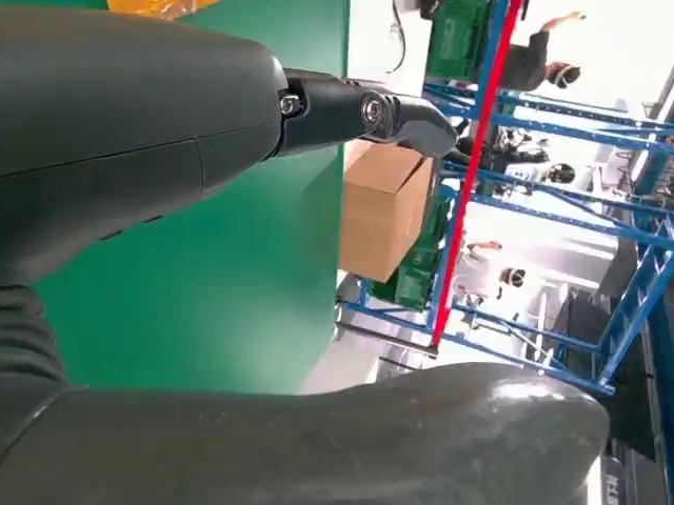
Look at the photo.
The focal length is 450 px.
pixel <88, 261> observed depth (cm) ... 32.9
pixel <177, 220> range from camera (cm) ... 41.3
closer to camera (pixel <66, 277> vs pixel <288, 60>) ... pixel <66, 277>
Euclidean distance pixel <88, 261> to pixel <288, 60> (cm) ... 33.8
